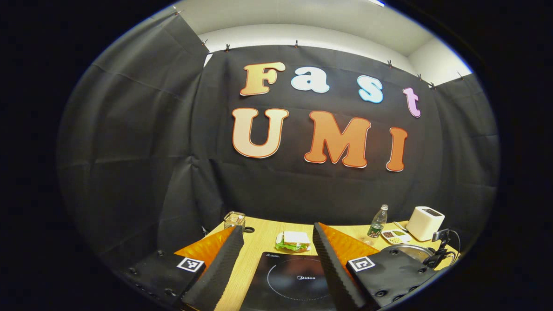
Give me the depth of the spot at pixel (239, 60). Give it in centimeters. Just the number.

82.1

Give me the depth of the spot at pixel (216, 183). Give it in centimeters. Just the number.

84.4

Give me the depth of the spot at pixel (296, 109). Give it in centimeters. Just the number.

77.6

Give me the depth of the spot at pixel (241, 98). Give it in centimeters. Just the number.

81.5

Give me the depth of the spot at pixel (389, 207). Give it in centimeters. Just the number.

71.5

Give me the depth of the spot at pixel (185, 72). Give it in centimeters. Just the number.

63.3

